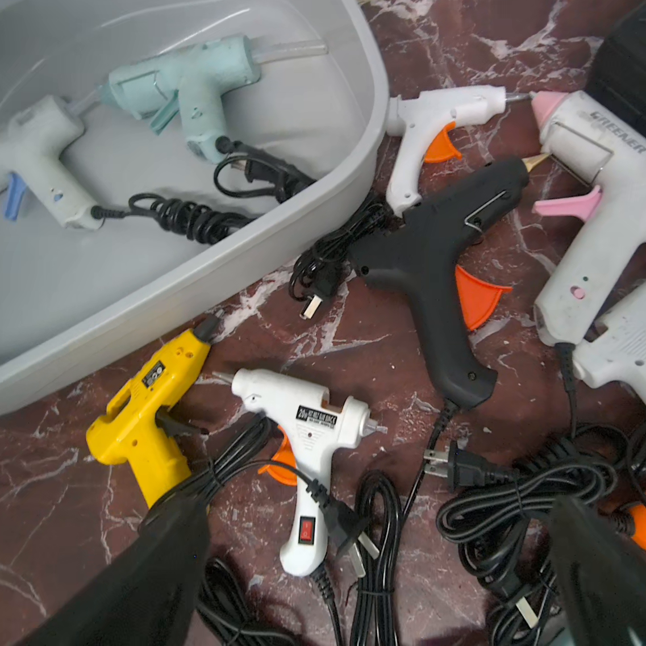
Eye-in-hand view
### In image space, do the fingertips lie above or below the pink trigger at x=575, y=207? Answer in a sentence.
In the picture, the fingertips are below the pink trigger at x=575, y=207.

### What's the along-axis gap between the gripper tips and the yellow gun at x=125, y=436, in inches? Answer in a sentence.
Moving straight along its axis, the tool tip reaches the level of the yellow gun at x=125, y=436 after 5.9 in.

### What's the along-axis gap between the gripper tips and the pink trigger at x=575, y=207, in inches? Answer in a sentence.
Moving straight along its axis, the tool tip reaches the level of the pink trigger at x=575, y=207 after 8.5 in.

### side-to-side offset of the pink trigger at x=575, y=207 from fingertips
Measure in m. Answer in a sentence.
Measured sideways from the fingers, the position of the pink trigger at x=575, y=207 is 0.144 m right.

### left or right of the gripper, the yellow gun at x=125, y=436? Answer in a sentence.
For alignment with the yellow gun at x=125, y=436, the direction of travel is left.

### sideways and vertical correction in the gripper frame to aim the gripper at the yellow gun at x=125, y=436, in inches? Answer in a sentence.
Aligning the claw with the yellow gun at x=125, y=436 in the gripper's own frame takes 7.4 in left and 4.9 in down.

